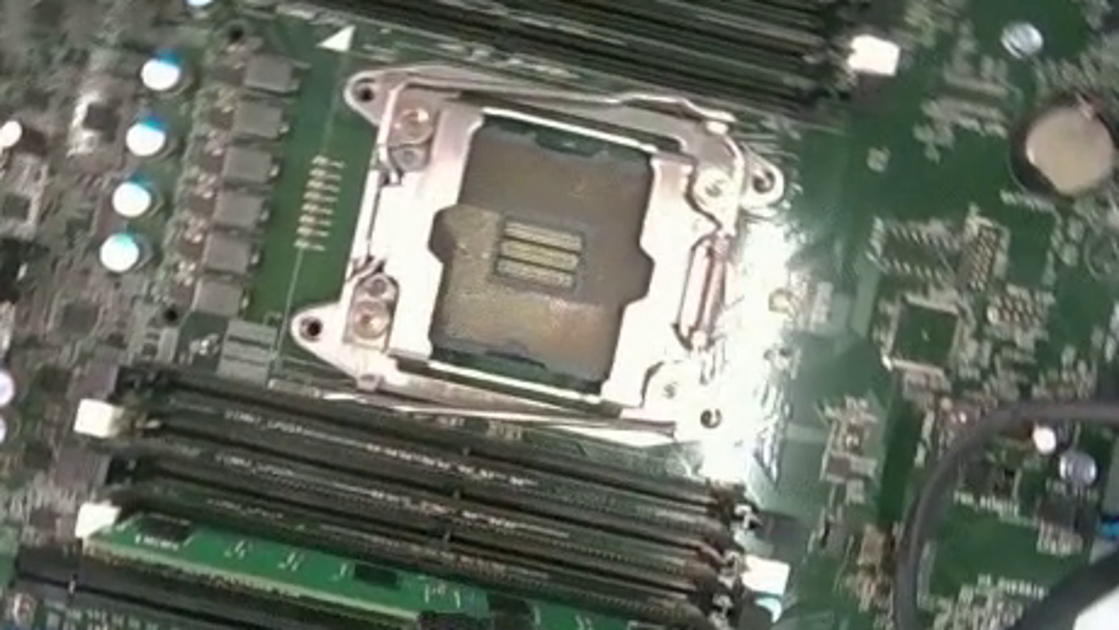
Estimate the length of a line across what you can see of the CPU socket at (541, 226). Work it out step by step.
True size: about 7.6 cm
Opposite edges: (517, 420), (558, 89)
Size in pixels = sqrt((558 - 517)^2 + (420 - 89)^2) = 334 px
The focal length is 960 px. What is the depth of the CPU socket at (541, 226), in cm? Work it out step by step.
Distance = focal length * true size / size in pixels = 960 * 7.6 / 334 = 21.8 cm
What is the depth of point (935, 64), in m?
0.223
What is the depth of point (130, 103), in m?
0.221
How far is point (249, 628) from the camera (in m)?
0.213
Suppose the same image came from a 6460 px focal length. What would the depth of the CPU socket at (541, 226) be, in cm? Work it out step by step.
Distance = focal length * true size / size in pixels = 6460 * 7.6 / 334 = 147.0 cm
